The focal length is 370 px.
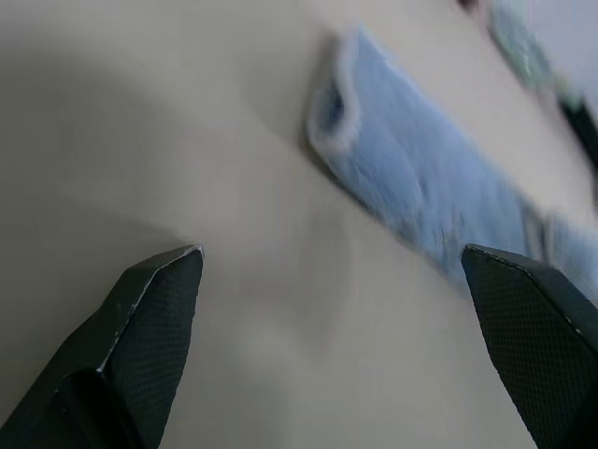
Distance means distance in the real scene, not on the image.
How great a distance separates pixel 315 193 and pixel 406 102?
107mm

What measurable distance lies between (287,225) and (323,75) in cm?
8.5

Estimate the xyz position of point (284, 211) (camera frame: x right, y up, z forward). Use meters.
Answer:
(-0.005, 0.005, 0.125)

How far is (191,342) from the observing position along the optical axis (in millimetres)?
89

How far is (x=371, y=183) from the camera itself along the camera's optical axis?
15.8cm

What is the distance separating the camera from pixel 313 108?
15.4 cm

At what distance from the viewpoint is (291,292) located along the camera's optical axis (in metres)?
0.116

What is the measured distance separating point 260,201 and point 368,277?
5.3 cm

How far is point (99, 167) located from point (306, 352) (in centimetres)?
7.7

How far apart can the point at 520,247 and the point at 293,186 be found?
0.196 meters

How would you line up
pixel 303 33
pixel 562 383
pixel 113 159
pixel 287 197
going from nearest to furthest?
1. pixel 562 383
2. pixel 113 159
3. pixel 287 197
4. pixel 303 33

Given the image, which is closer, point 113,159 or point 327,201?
point 113,159

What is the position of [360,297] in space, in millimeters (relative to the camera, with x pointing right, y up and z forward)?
(22, -26, 135)

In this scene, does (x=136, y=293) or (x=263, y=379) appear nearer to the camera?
(x=136, y=293)

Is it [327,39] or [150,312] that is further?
[327,39]

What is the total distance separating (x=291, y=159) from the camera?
136mm

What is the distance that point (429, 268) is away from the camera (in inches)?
6.71

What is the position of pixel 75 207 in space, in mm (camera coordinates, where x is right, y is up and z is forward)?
(-51, 4, 83)

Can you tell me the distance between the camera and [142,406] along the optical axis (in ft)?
0.211

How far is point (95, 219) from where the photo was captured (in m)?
0.085

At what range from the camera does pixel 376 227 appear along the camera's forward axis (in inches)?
6.15

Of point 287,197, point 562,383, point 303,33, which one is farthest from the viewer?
point 303,33

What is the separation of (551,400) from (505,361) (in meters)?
0.013
